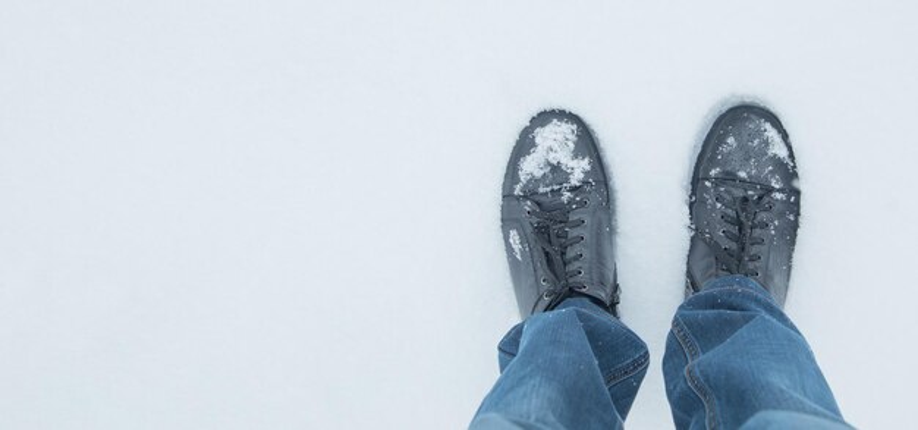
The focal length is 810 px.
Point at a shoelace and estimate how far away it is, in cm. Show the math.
Position in the image: (559, 247)
Edges: (560, 301), (569, 191)
Span in pixels = √((569 − 560)² + (301 − 191)²) = 110 px
Physical span ≈ 10.5 cm
Depth = focal length × physical span / span in pixels = 810 × 10.5 / 110 = 77.3 cm
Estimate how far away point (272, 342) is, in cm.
84.8
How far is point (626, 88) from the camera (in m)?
0.75
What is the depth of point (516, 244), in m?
0.78
